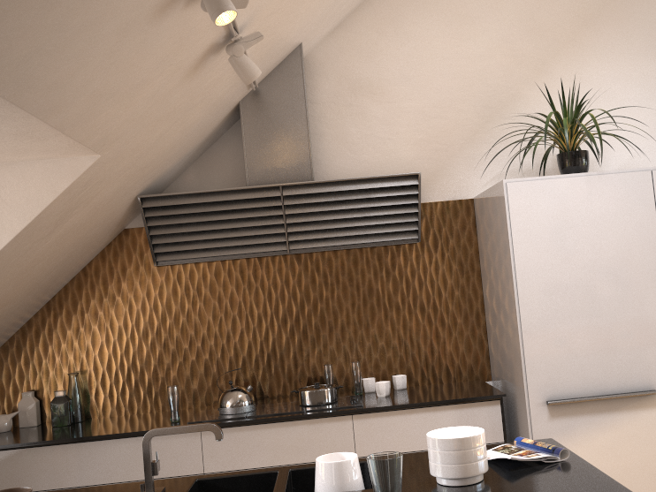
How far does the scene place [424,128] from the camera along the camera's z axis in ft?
15.2

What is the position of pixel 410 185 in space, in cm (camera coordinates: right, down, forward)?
(49, -36, 461)

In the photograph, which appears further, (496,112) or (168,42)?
(496,112)

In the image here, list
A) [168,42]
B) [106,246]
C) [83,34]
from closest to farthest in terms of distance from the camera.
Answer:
[83,34] < [168,42] < [106,246]

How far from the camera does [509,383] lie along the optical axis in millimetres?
4100

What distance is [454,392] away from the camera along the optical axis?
4162mm

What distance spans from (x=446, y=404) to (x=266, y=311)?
121 cm

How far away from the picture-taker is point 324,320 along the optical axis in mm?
4578

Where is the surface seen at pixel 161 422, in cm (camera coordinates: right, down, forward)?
(-87, 92, 414)

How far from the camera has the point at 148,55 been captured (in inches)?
114

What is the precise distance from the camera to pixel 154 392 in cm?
455

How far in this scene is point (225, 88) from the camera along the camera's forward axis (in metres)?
3.96

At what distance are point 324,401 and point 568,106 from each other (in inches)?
82.4

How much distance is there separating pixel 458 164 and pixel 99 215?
2.05 meters

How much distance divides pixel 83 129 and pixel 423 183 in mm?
2204

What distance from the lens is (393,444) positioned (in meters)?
3.95

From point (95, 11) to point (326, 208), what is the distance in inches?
86.0

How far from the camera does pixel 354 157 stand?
463 cm

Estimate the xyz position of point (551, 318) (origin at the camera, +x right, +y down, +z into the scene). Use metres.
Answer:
(1.10, 0.36, 3.80)

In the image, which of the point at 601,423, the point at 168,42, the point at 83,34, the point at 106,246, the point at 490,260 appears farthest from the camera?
the point at 106,246

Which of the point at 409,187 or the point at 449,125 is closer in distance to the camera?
the point at 409,187

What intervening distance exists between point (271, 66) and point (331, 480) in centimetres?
249

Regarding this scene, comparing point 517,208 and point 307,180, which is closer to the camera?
point 517,208
